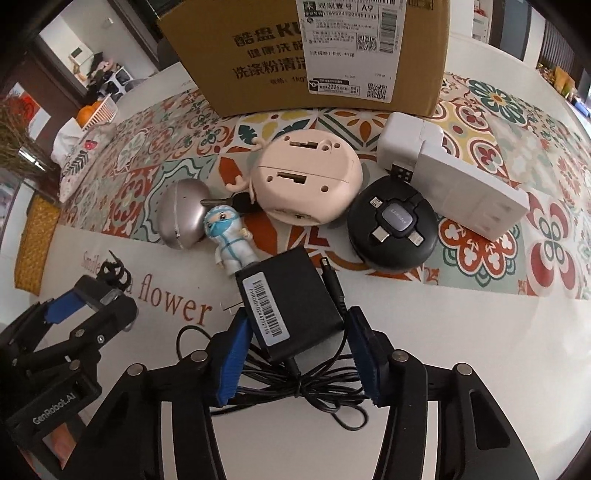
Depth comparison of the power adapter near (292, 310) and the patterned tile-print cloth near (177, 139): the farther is the patterned tile-print cloth.
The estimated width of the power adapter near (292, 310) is four centimetres.
